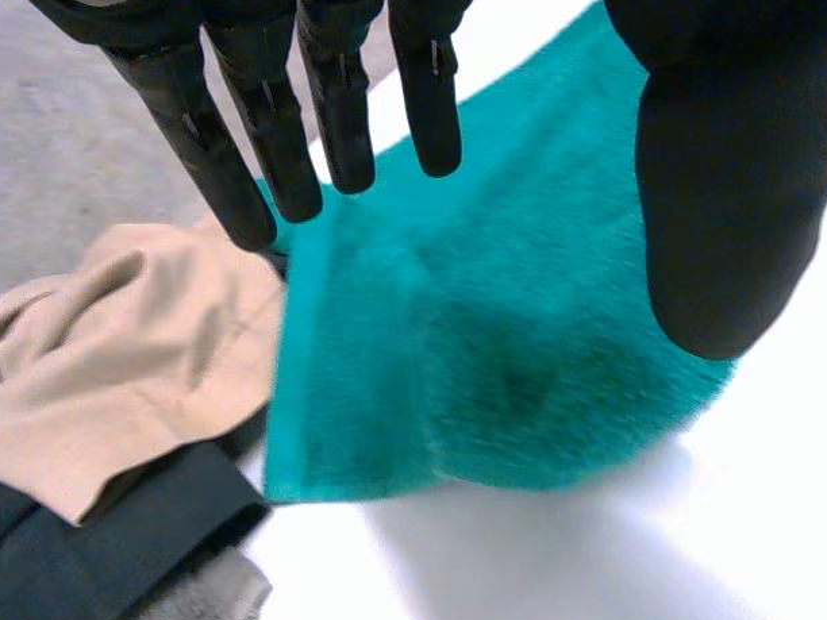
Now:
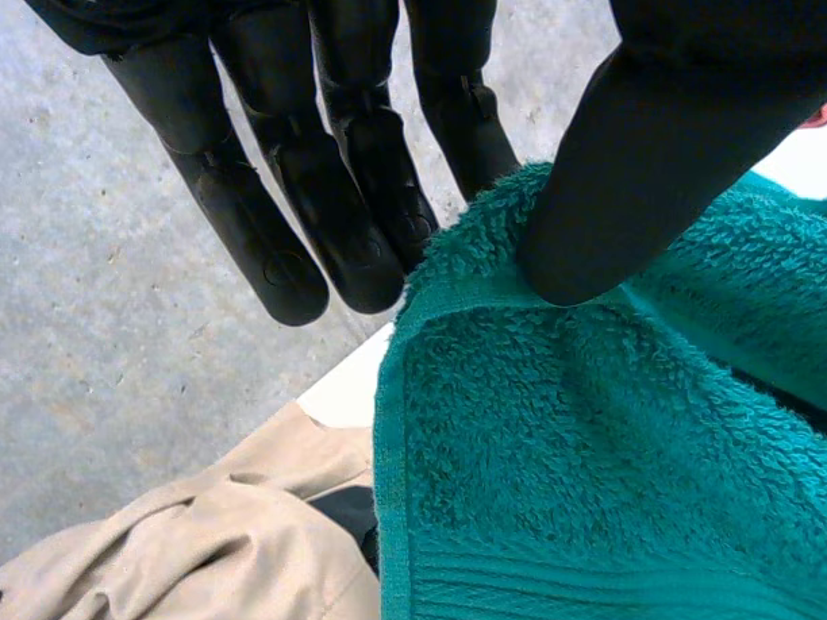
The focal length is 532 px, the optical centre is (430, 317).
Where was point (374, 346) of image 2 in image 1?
hidden
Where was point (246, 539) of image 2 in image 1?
[140, 256]
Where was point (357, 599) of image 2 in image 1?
[275, 318]
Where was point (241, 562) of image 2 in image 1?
[137, 281]
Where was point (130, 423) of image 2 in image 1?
[31, 248]
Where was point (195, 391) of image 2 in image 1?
[103, 212]
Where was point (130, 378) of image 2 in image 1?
[21, 196]
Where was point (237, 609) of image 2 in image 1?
[137, 328]
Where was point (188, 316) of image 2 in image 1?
[82, 124]
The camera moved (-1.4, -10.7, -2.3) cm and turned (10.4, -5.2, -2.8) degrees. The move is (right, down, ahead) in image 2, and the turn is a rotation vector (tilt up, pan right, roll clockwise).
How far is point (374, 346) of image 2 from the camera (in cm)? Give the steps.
In image 1: hidden, so can't triangulate
Depth by eye ≈ 68.5 cm
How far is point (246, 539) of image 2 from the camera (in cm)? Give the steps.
In image 1: (140, 256)
Lens distortion: small
With the camera's turn undone = (140, 256) rotated by (-10.4, 5.2, 2.8) degrees = (202, 341)
Shift in y = 341 − 539 = -198 px
Pixels from centre = 341 − 317 = 24 px
Depth = (focal length × move down − pixels from centre × move ahead) / shift = (532 × (-10.7) − 24 × (-2.3)) / (-198) = (-5692.4 − (-55.2)) / (-198) = -5637.2 / (-198) = 28.5 cm
